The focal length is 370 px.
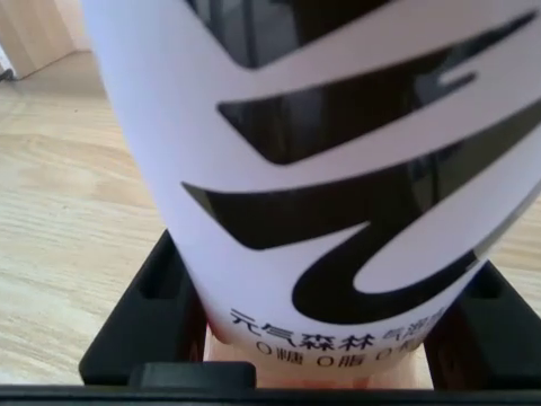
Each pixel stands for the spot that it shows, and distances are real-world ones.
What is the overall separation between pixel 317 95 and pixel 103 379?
60 mm

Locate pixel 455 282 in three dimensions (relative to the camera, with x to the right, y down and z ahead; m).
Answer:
(0.033, 0.014, 0.064)

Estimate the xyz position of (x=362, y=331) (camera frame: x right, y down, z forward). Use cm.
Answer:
(1.7, 2.4, 6.8)

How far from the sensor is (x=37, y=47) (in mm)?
513

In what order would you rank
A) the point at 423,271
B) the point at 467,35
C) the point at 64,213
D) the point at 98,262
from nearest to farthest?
the point at 467,35, the point at 423,271, the point at 98,262, the point at 64,213

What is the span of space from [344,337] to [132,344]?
40 mm

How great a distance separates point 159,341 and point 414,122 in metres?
0.059

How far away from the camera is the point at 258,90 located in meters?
0.040

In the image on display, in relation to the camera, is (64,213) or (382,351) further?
(64,213)

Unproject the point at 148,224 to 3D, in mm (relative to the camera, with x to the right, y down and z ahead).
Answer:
(-79, 14, 242)

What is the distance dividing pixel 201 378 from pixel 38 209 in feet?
0.860

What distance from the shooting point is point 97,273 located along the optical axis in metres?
0.214

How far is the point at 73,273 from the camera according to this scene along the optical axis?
0.216 metres

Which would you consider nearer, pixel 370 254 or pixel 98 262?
pixel 370 254

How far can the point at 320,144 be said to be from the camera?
43 mm

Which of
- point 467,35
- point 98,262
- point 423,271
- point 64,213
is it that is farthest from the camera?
point 64,213

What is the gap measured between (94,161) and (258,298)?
0.293m

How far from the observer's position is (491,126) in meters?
0.042

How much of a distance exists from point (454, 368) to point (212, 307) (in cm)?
5.3

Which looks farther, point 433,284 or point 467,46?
point 433,284

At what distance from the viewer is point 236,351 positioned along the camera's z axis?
0.291 feet

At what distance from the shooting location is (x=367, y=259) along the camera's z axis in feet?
0.180

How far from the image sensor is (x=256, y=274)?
0.199 ft
